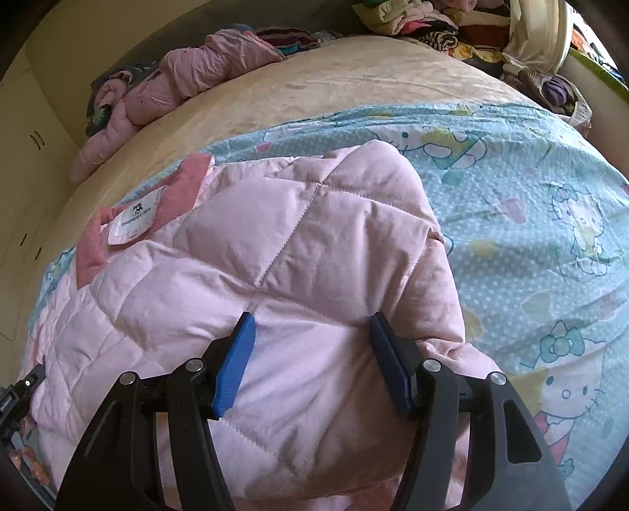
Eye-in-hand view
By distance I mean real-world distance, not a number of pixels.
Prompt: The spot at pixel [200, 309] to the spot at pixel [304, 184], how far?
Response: 0.090 m or so.

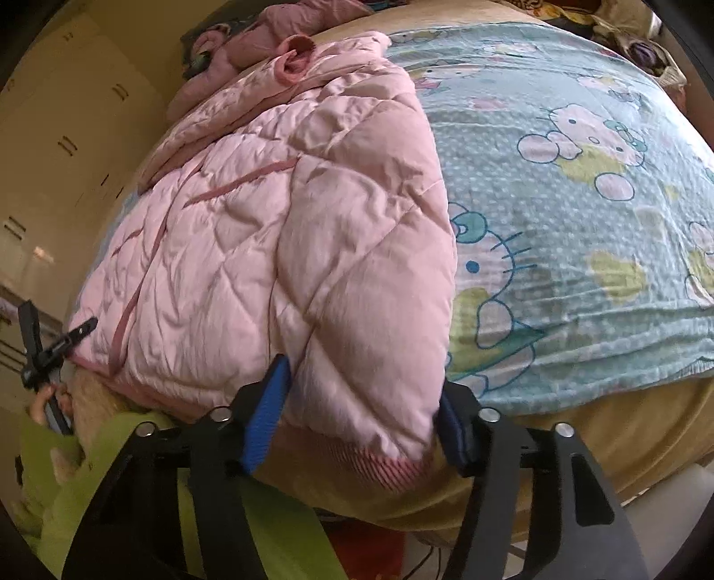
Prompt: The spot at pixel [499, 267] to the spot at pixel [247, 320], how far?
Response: 0.126 m or so.

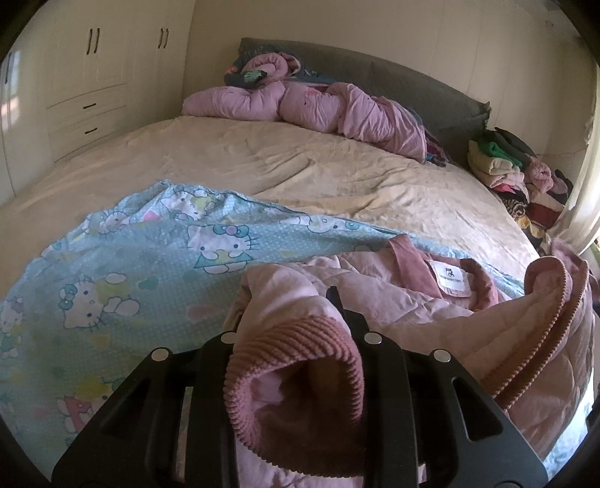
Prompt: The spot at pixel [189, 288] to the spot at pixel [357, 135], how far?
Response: 1.075 m or so.

